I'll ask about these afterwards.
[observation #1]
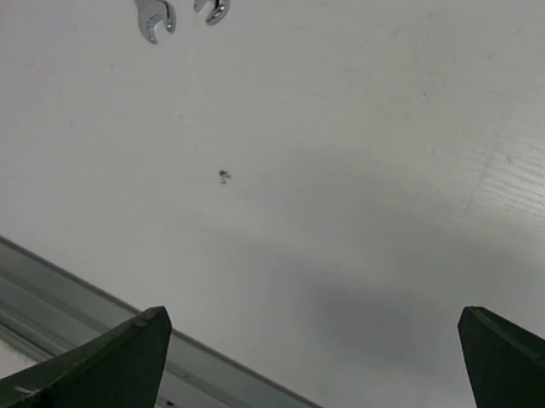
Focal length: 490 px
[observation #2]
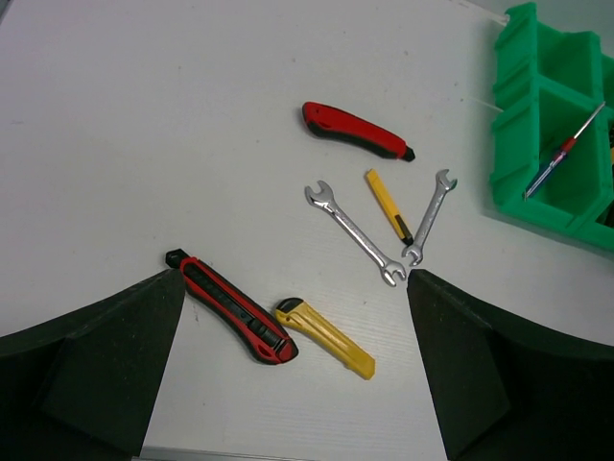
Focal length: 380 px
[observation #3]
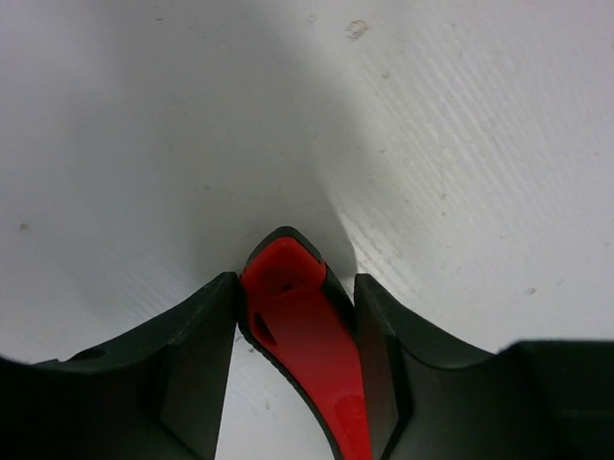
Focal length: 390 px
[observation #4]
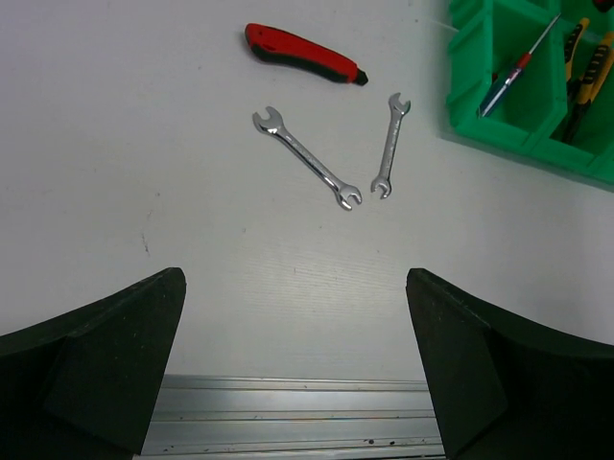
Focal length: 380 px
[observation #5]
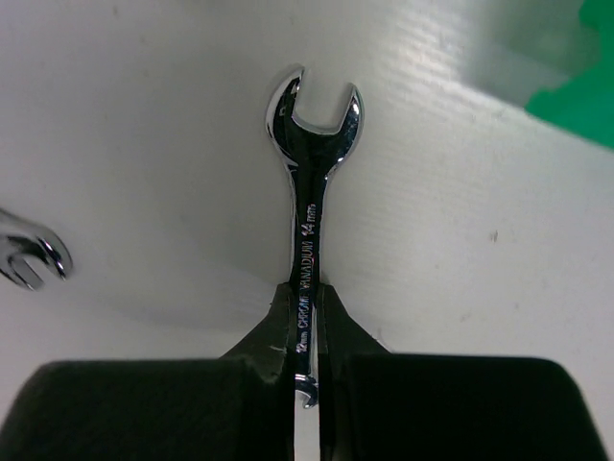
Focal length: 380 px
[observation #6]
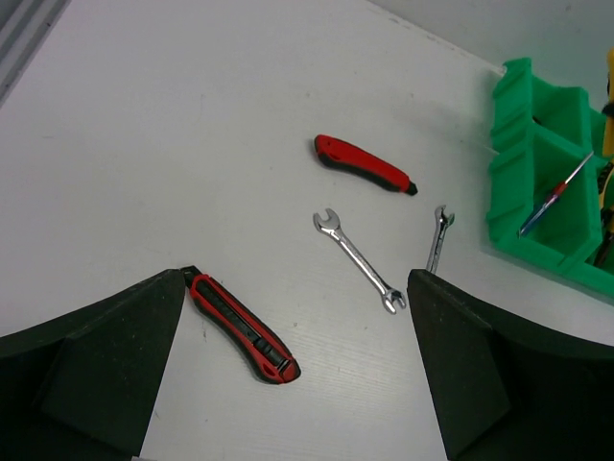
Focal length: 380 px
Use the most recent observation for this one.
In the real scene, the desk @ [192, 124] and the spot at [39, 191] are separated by 17.3 centimetres, point to point.
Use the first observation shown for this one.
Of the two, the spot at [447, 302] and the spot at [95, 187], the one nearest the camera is the spot at [447, 302].
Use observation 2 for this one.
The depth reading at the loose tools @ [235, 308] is 35.7 centimetres.
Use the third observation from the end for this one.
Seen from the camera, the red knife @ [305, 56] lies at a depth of 43.1 centimetres.
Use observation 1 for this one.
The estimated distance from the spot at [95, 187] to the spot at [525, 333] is 34.1 centimetres.
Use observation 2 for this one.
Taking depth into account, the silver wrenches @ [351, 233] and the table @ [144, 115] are 26.0 centimetres apart.
